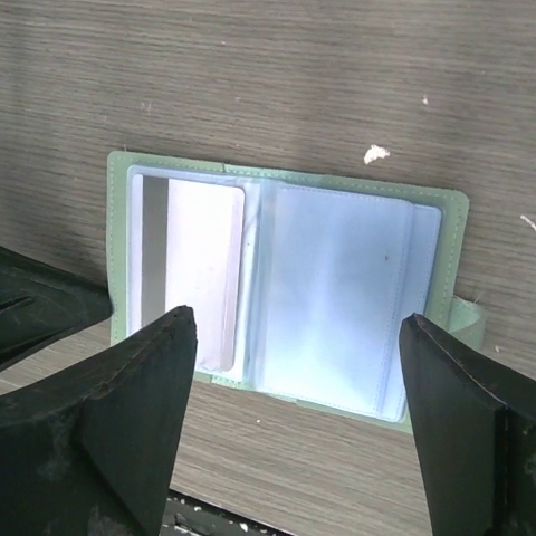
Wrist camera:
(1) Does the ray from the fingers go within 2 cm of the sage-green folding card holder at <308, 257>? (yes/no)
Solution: no
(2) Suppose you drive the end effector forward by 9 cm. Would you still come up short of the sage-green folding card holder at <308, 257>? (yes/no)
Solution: no
